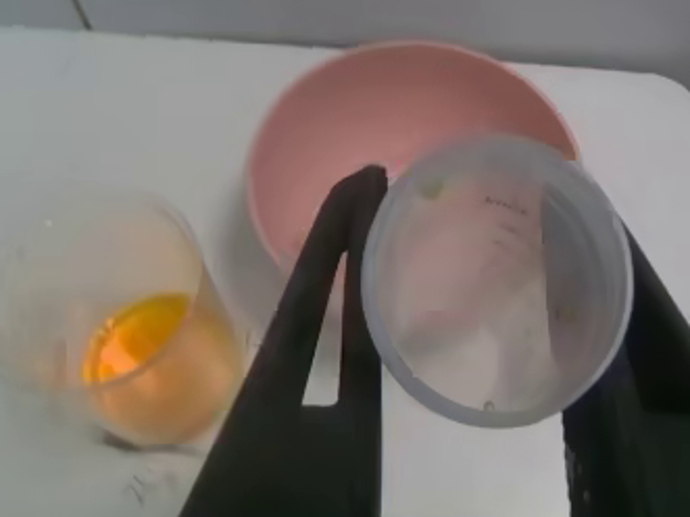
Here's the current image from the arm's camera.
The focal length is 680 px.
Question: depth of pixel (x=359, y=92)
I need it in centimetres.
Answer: 34.1 cm

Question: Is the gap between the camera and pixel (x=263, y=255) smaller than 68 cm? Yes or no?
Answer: Yes

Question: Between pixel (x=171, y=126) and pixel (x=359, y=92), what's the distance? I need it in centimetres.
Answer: 12.3 cm

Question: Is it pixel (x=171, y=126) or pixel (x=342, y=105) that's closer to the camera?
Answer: Pixel (x=342, y=105)

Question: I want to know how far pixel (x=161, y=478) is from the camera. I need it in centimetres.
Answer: 31.6 cm

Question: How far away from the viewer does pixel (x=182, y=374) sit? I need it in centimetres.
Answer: 25.4 cm

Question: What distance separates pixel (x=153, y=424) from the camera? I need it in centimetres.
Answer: 28.3 cm

